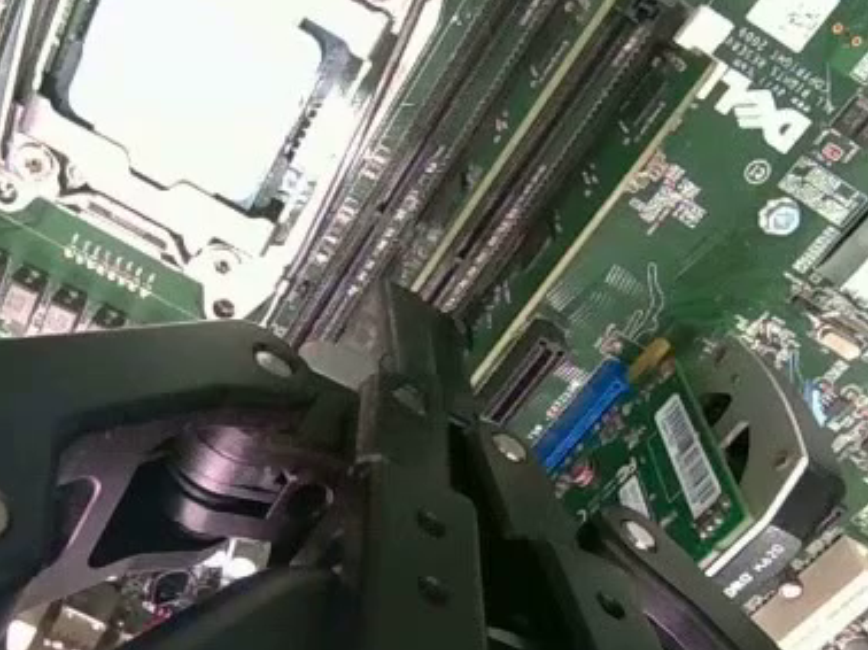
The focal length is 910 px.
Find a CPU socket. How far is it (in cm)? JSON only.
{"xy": [219, 31], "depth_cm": 17.8}
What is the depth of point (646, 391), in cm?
19.6
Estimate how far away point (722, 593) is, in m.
0.120
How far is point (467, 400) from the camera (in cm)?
14.2
